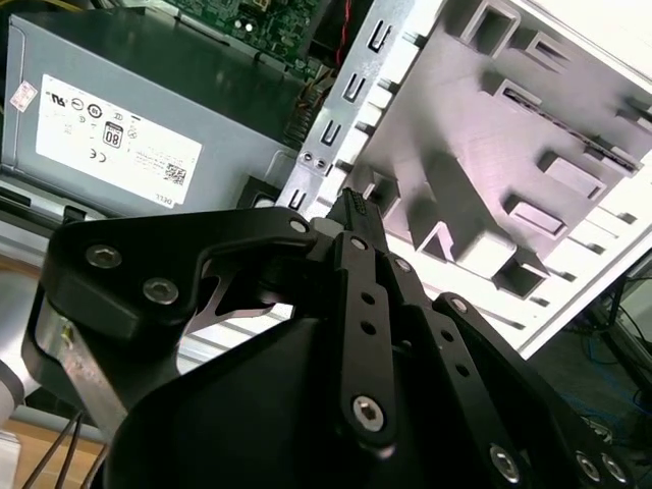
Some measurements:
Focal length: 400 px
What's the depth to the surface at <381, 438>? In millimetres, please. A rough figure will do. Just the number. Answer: 61
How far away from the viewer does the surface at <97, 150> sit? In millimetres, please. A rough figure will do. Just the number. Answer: 203
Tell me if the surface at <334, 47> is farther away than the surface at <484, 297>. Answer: No
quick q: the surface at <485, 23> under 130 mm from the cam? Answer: No
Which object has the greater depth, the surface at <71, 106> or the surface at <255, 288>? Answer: surface at <71, 106>
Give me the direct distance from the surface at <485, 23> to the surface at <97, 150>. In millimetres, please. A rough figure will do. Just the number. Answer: 269
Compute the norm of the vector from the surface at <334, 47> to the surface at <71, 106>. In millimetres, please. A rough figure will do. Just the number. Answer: 129
